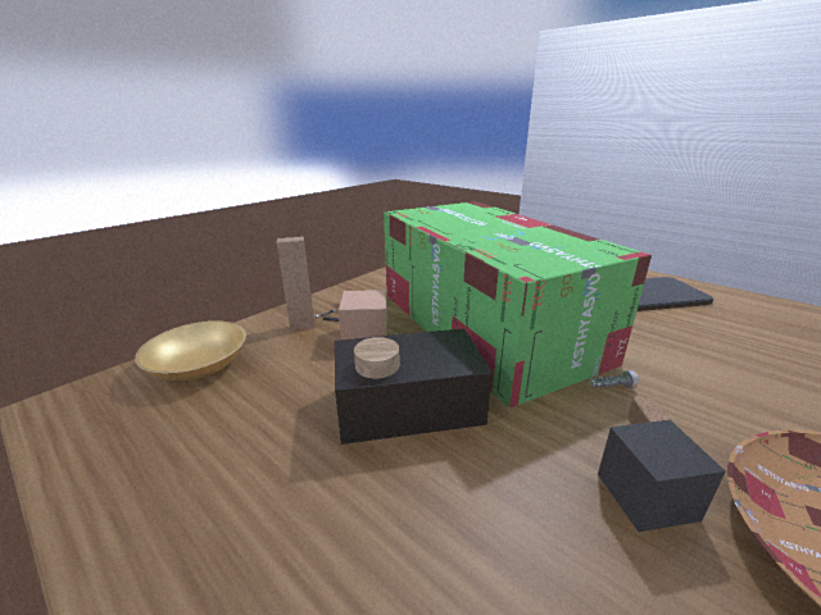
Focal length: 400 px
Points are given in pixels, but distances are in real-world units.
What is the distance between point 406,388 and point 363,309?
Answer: 12.8 cm
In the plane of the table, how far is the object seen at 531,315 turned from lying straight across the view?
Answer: 64°
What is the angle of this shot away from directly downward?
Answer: 64°
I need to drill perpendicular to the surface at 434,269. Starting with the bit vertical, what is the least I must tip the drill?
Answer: 90°
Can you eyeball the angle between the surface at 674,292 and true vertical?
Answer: 90°
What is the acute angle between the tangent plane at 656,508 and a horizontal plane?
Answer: 90°
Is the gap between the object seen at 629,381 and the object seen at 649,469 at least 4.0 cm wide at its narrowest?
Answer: Yes
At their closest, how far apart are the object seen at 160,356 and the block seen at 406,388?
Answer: 9.7 cm
